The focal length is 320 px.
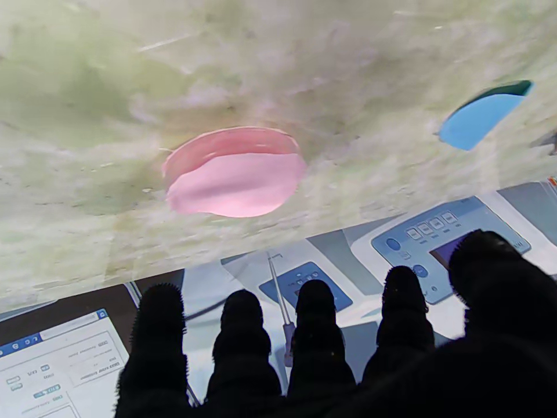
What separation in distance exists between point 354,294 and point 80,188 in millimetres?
460

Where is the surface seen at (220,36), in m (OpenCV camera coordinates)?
(-0.021, -0.065, 0.122)

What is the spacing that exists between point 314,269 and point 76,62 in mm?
486

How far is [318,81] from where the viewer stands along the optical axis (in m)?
0.160

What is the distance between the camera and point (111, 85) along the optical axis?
13.1 centimetres

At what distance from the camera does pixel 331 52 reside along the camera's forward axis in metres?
0.144

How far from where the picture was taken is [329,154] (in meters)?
0.244

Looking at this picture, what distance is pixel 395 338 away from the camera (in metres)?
0.105

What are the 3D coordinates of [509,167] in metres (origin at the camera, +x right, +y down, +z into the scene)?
(0.370, -0.067, 0.470)

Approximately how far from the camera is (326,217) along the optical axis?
1.421ft

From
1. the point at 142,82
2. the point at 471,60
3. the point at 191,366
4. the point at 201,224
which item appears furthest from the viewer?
the point at 191,366

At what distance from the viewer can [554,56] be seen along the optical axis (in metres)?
0.198

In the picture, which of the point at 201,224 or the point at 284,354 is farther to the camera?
the point at 284,354

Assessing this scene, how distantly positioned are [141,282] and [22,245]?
0.288 m

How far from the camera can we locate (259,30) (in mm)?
124

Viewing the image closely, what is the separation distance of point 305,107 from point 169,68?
75 mm

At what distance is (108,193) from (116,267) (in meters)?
0.188

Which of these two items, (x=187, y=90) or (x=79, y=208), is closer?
(x=187, y=90)

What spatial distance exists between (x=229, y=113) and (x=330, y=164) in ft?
0.389

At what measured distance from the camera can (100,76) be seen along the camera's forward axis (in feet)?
0.415

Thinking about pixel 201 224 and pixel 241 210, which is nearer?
pixel 241 210

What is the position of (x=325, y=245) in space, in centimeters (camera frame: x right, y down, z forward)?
(9.0, 6.9, 58.6)

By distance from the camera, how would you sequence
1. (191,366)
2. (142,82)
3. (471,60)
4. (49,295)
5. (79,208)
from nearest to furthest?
(142,82) < (471,60) < (79,208) < (49,295) < (191,366)
